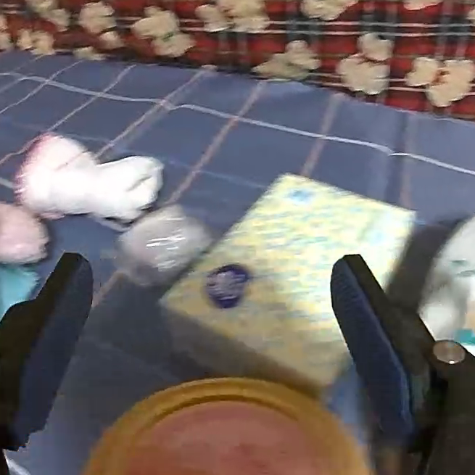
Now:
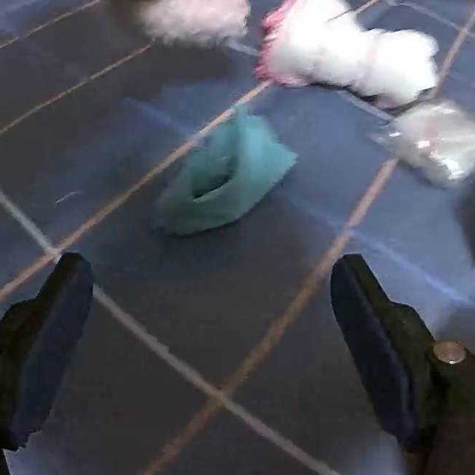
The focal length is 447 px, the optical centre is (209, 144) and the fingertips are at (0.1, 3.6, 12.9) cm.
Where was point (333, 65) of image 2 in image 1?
[65, 203]
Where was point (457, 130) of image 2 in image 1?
[169, 235]
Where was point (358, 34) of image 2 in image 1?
[82, 174]
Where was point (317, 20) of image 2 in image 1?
[50, 170]
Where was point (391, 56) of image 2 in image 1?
[101, 190]
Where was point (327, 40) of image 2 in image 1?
[57, 185]
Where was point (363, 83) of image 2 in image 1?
[94, 211]
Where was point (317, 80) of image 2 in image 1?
[66, 213]
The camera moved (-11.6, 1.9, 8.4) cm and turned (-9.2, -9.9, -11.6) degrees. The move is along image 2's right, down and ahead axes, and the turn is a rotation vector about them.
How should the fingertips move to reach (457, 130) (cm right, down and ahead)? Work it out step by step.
Match in image 1: (169, 235)
Lens distortion: too large to triangulate
Depth ≈ 21.5 cm
Right of the camera ≈ 13.4 cm
Down from the camera ≈ -0.7 cm
Offset = (right, down, depth) - fingertips = (13.4, -0.7, 21.5) - (0.1, 3.6, 12.9) = (13.3, -4.3, 8.6) cm
If I closed now, would that point be between the fingertips? no
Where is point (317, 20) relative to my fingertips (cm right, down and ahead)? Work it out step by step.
Match in image 1: (50, 170)
Lens distortion: too large to triangulate
Depth ≈ 23.3 cm
Right of the camera ≈ 5.9 cm
Down from the camera ≈ -6.8 cm
Offset = (right, down, depth) - fingertips = (5.9, -6.8, 23.3) - (0.1, 3.6, 12.9) = (5.8, -10.4, 10.4) cm
If I closed now, would that point be between the fingertips? no
